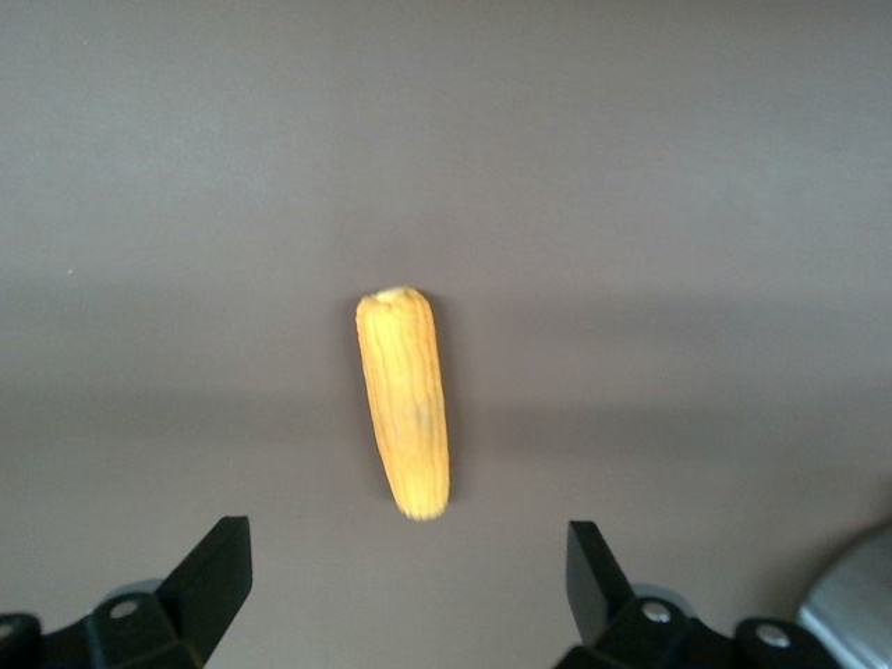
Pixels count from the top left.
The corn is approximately 4.8 centimetres in width.
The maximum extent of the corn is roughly 15.8 centimetres.
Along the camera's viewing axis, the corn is 33.1 centimetres out.
